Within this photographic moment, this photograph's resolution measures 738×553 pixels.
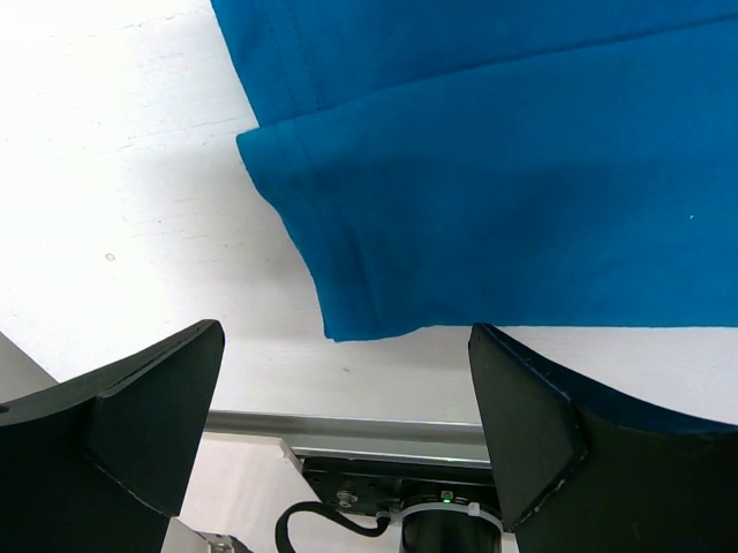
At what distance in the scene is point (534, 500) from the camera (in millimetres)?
93

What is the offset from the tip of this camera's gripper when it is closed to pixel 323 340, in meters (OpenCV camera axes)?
(-0.012, 0.011, 0.064)

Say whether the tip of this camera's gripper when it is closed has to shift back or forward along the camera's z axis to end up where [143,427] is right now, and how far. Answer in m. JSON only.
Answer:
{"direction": "back", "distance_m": 0.053}

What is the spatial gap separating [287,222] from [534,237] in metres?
0.085

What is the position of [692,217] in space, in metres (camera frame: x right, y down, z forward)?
(0.097, -0.019, 0.131)

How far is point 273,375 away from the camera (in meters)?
0.245

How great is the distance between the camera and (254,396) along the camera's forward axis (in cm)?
26.6

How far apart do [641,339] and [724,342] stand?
0.027 metres

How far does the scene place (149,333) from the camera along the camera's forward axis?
24.0 cm

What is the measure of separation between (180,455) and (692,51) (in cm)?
15.7

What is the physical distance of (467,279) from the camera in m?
0.166

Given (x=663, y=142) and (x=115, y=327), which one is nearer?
(x=663, y=142)

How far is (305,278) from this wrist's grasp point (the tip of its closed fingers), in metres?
0.045

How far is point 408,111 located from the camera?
0.412 ft

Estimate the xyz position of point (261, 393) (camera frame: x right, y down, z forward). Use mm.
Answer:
(-57, 65, 261)

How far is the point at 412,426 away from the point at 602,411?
0.633 feet

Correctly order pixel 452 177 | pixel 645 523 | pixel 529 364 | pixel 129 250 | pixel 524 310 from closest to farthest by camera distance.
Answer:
1. pixel 645 523
2. pixel 529 364
3. pixel 452 177
4. pixel 524 310
5. pixel 129 250

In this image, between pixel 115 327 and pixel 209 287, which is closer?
pixel 209 287

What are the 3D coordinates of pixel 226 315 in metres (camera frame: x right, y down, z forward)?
(-0.064, 0.016, 0.216)

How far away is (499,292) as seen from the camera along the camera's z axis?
16.7cm

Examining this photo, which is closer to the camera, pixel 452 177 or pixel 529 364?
pixel 529 364

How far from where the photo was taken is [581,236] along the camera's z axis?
0.143m

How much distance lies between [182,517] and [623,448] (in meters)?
0.509

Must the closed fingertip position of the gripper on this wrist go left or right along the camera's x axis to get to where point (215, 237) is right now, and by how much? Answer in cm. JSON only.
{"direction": "left", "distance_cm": 5.3}

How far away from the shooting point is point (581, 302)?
0.163 m

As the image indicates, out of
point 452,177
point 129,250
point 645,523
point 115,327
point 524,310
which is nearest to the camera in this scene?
point 645,523

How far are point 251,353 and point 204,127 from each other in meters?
0.124
